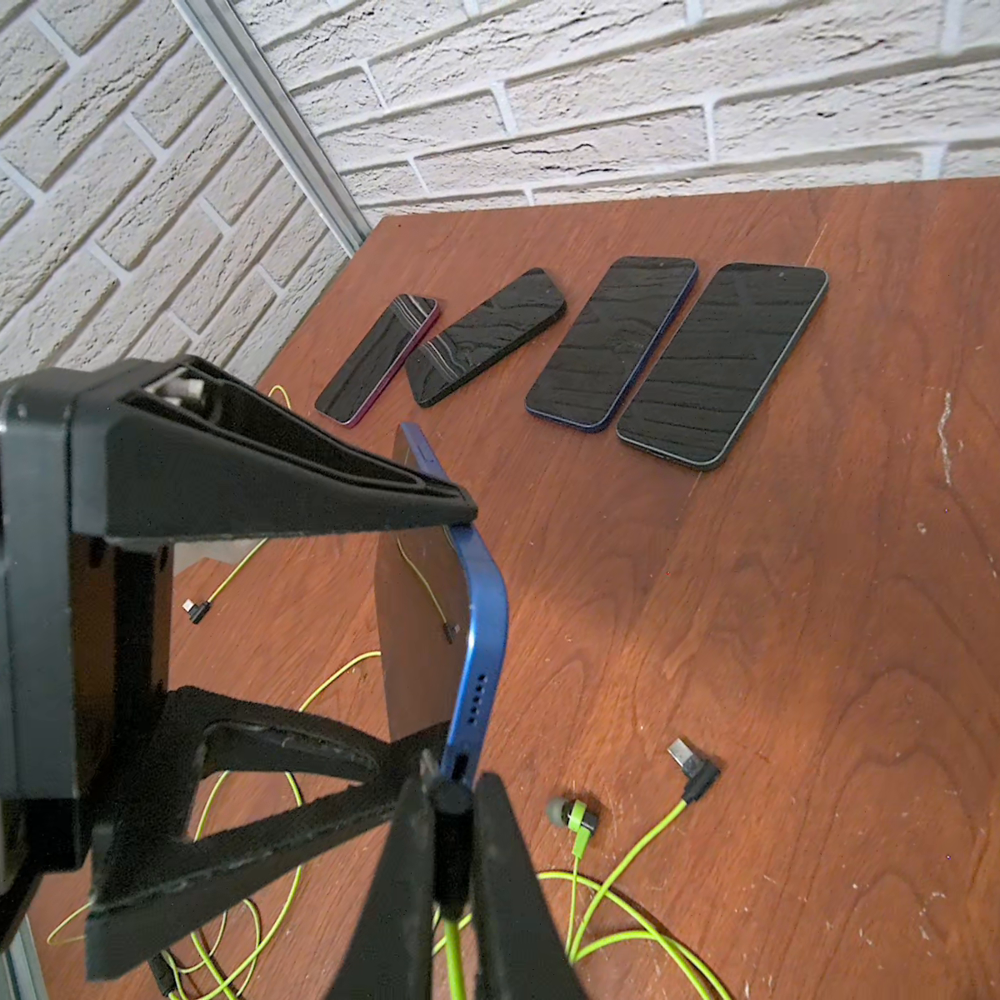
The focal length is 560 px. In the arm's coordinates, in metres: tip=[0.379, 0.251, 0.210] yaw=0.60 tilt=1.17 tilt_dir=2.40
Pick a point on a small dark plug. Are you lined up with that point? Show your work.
Small dark plug: at (452, 802)
Where the gripper would land if lowered straight down: (460, 811)
Offset right in the image: about 0.006 m
Offset up in the image: about -0.002 m
Image right, in the arm's axes = (cos(yaw), sin(yaw)) = (cos(0.60), sin(0.60)) = (0.825, 0.565)
Image up, in the arm's axes = (-sin(yaw), cos(yaw)) = (-0.565, 0.825)
Move = offset right * image right + offset up * image up = 0.006 * (0.825, 0.565) + (-0.002) * (-0.565, 0.825) = (0.006, 0.002) m
Goal = tip + move = (0.379, 0.251) + (0.006, 0.002) = (0.385, 0.253) m
Length of the move = sqrt(0.006^2 + 0.002^2) = 0.006 m
Lined up (within 0.02 m)? 0.006 < 0.02, so yes
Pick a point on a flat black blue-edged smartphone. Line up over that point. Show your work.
Flat black blue-edged smartphone: at (486, 622)
Where the gripper would land if lowered straight down: (460, 811)
Offset right in the image: about 0.006 m
Offset up in the image: about 0.031 m
Image right, in the arm's axes = (cos(yaw), sin(yaw)) = (cos(0.60), sin(0.60)) = (0.825, 0.565)
Image up, in the arm's axes = (-sin(yaw), cos(yaw)) = (-0.565, 0.825)
Move = offset right * image right + offset up * image up = 0.006 * (0.825, 0.565) + 0.031 * (-0.565, 0.825) = (-0.013, 0.029) m
Goal = tip + move = (0.379, 0.251) + (-0.013, 0.029) = (0.366, 0.280) m
Length of the move = sqrt((-0.013)^2 + 0.029^2) = 0.032 m
Lined up before the move (within 0.02 m)? 0.032 >= 0.02, so no
